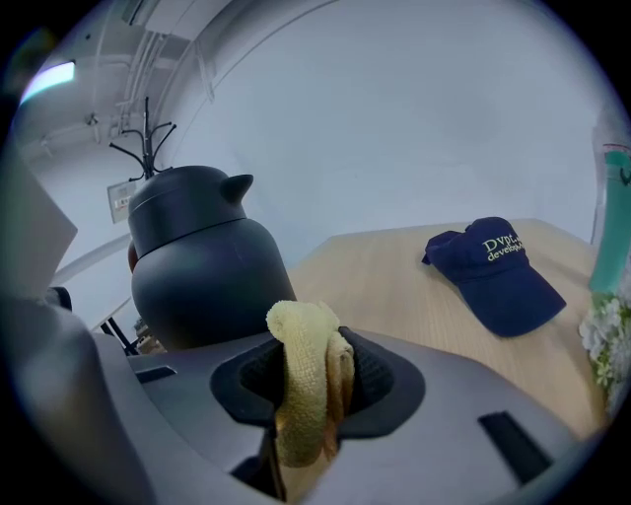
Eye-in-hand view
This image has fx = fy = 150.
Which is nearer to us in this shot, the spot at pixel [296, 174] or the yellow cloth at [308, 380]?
The yellow cloth at [308, 380]
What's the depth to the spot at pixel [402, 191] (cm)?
57.1 cm
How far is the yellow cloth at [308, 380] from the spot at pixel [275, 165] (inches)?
37.8 in
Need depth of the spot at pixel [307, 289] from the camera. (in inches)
13.2 in
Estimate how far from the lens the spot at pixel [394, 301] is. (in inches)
8.8 in
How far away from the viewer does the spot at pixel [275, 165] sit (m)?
0.792 m
